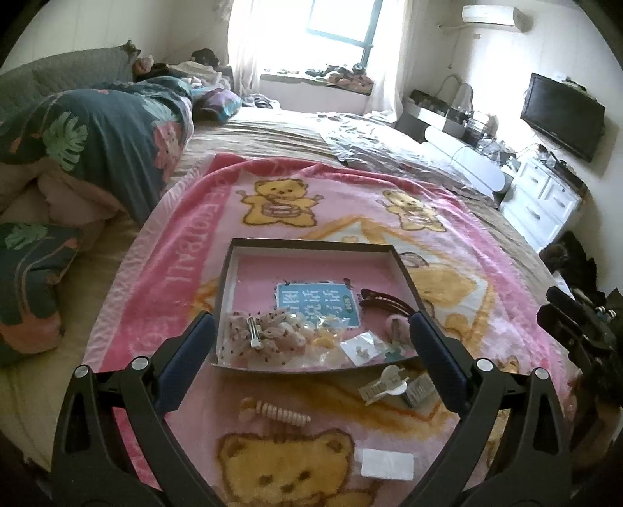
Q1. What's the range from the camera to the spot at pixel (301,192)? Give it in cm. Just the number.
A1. 60.5

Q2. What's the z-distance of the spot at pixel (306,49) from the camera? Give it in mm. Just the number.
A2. 2140

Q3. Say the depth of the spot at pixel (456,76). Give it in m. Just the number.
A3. 1.899

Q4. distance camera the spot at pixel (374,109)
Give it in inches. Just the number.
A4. 97.0

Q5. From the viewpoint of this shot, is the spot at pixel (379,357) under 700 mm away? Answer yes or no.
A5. yes

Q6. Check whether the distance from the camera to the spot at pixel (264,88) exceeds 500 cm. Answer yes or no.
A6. no

